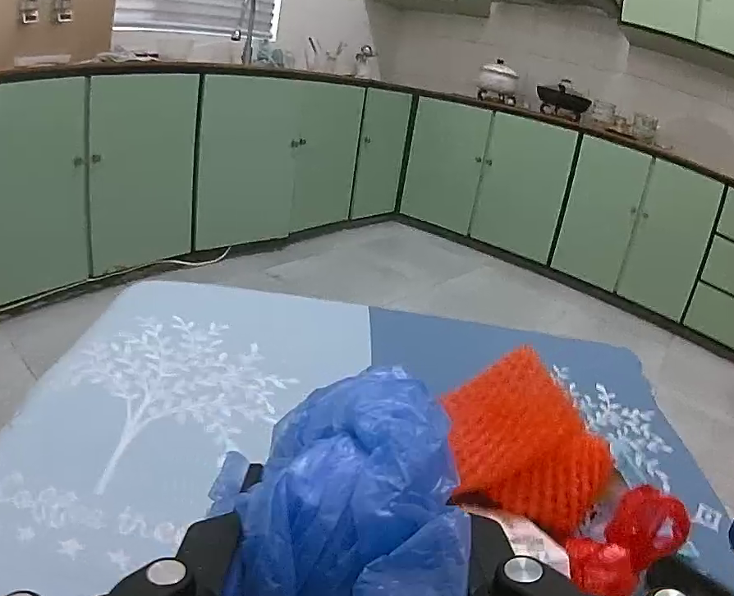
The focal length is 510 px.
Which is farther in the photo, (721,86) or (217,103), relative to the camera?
(721,86)

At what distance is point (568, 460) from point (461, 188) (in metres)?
2.395

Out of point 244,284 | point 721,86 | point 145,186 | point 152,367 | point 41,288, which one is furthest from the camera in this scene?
point 721,86

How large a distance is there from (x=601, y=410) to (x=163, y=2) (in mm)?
2207

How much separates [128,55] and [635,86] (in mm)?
2407

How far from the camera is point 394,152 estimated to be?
2606 millimetres

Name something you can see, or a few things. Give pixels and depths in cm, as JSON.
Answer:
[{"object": "limp blue bag", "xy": [360, 526], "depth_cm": 8.6}]

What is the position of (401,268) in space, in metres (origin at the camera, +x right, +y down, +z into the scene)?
(0.148, -0.124, 2.136)

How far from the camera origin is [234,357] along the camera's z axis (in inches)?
16.17

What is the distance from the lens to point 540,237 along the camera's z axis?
2.341 m

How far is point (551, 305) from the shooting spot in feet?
6.691

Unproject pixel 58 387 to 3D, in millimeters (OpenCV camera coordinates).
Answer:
(-236, 64, 329)

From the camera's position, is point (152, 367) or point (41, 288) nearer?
point (152, 367)

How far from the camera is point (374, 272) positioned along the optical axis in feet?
6.710

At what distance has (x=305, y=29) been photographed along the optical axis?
2434 mm

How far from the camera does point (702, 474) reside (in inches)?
13.75

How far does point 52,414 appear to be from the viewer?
0.302 meters

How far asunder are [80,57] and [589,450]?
1774 millimetres
